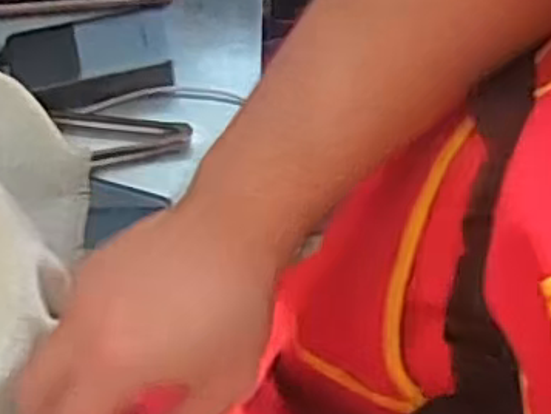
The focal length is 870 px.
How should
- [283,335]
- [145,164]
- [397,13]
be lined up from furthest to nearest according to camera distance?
1. [145,164]
2. [283,335]
3. [397,13]

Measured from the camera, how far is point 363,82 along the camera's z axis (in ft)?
1.304

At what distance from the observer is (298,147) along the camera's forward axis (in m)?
0.400

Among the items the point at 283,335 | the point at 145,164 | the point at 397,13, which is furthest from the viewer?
the point at 145,164

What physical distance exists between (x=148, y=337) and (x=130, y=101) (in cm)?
36.6

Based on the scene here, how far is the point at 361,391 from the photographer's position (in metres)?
0.486

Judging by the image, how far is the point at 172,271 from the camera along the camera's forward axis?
1.287ft

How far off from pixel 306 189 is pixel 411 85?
0.067 meters

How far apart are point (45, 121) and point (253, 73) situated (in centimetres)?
17.9

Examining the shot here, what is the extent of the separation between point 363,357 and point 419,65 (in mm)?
169

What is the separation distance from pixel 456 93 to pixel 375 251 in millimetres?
107

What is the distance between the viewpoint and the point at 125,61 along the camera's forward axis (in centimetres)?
68.1

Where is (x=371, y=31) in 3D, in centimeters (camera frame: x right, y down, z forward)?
(4.3, -7.9, 39.4)

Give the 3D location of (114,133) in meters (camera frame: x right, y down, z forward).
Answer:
(-0.135, -0.062, 0.717)

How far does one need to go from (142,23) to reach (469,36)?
0.364 meters

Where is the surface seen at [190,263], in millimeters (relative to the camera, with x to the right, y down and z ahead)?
(-39, 26, 392)

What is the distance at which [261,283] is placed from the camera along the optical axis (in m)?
0.397

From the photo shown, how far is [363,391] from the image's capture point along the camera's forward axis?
0.484 m

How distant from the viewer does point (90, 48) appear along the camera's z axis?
0.671 m

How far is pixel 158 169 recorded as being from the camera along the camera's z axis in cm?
71.1

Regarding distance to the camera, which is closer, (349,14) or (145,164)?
(349,14)

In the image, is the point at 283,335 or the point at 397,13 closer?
the point at 397,13

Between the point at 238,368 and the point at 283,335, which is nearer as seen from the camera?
the point at 238,368
